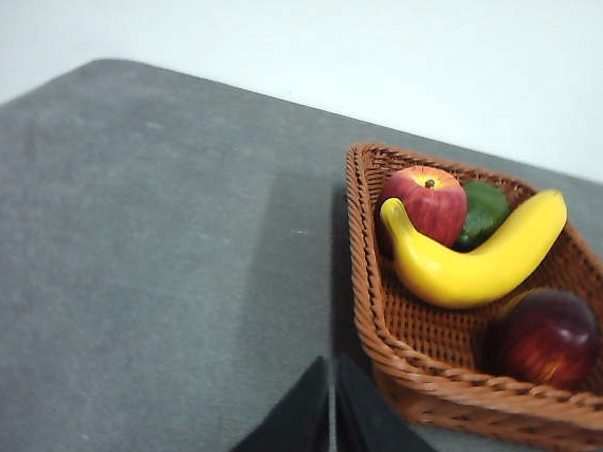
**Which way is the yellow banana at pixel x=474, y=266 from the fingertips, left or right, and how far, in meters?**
0.095 meters right or so.

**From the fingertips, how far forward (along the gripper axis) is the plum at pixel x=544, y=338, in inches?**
Still 5.0 inches.

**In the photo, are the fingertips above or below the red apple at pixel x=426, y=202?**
In the photo, the fingertips are below the red apple at pixel x=426, y=202.

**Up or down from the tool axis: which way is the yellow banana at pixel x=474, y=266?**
It's down in the gripper's frame.

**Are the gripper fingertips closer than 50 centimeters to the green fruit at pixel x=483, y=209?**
Yes

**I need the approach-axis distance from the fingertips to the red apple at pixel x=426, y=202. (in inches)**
That'd be 9.1 inches.

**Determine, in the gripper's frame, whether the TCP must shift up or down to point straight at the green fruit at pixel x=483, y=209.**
The gripper should go down.

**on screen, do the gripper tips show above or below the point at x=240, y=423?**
In the photo, the gripper tips are above the point at x=240, y=423.

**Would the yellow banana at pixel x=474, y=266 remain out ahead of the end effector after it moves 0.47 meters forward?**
No

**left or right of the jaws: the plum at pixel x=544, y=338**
Hmm, right.

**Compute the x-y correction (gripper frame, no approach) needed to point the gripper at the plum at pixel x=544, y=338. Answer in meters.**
Move 0.115 meters right and 0.064 meters down.

